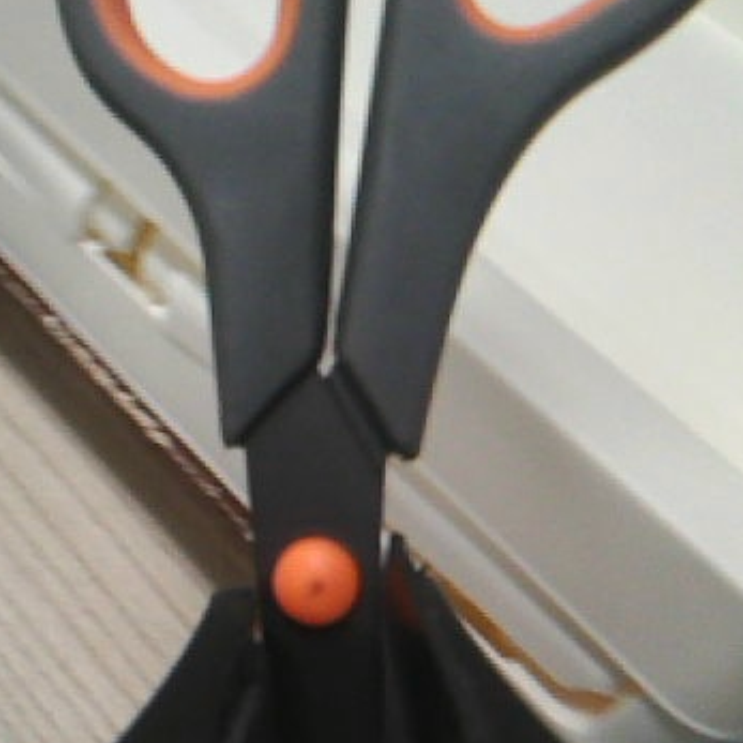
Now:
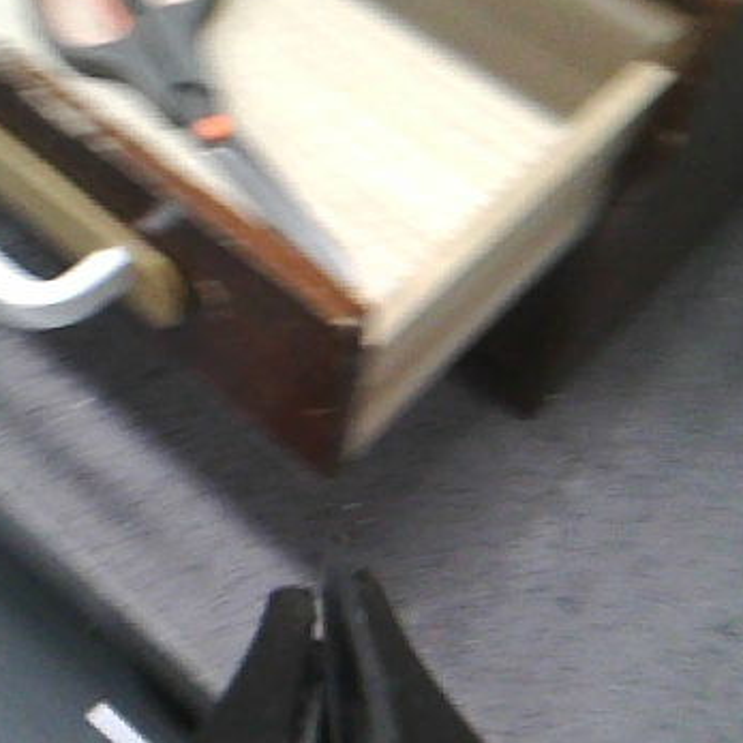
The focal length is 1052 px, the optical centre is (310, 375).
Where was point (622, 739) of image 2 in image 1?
out of view
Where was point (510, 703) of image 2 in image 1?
out of view
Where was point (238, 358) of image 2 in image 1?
out of view
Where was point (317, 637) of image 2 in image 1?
on the gripper
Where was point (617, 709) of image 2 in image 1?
out of view
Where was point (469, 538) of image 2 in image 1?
out of view
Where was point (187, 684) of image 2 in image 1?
out of view
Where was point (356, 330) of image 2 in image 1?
out of view
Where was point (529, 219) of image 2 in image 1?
out of view
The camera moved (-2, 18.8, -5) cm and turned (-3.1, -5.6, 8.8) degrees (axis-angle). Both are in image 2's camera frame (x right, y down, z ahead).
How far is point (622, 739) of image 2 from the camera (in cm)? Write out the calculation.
In image 1: out of view, so can't triangulate
Estimated depth ≈ 38.1 cm
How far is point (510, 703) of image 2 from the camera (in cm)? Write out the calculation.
In image 1: out of view, so can't triangulate
Estimated depth ≈ 38.5 cm
